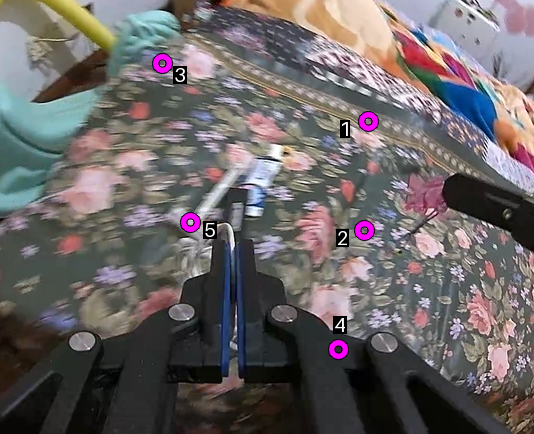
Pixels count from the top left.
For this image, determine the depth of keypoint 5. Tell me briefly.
The estimated depth of keypoint 5 from the camera is 0.274 meters.
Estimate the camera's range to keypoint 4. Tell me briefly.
The z-distance from the camera to keypoint 4 is 0.070 meters.
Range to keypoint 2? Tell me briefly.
The z-distance from the camera to keypoint 2 is 0.365 meters.
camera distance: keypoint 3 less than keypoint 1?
Yes.
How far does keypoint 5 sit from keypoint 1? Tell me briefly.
Straight-line distance, keypoint 1 to keypoint 5: 0.336 meters.
